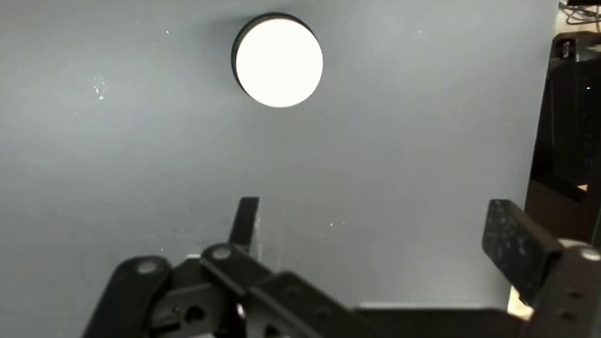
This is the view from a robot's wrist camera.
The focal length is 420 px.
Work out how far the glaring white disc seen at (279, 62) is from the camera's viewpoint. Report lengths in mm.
296 mm, roughly.

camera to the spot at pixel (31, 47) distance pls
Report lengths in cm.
Maybe 35.4 cm.

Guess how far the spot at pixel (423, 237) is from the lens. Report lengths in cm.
45.6 cm or so.

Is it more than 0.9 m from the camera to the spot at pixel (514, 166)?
no

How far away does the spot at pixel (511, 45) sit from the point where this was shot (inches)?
Roughly 15.8 in from the viewpoint.

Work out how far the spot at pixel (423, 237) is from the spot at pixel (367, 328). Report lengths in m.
Around 0.399 m, point to point.

